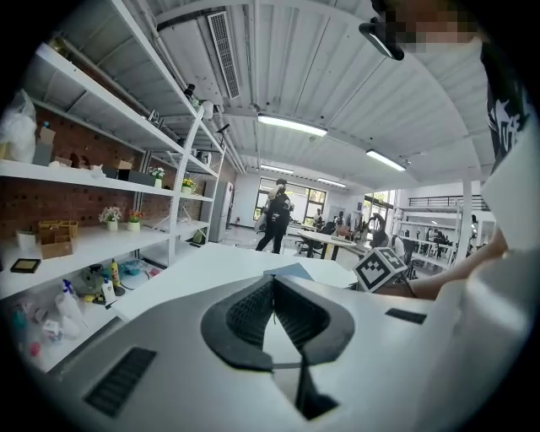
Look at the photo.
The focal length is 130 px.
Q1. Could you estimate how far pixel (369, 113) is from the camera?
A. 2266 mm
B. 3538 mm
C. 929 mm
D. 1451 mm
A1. D

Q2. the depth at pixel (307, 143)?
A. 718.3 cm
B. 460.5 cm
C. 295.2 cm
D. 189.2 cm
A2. C

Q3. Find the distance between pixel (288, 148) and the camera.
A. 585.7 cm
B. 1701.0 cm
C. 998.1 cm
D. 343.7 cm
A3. D

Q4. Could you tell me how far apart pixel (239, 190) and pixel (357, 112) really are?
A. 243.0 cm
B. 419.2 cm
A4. B

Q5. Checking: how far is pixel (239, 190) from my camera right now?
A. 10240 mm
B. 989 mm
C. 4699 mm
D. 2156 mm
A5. C

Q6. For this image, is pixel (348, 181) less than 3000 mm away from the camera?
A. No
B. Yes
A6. A

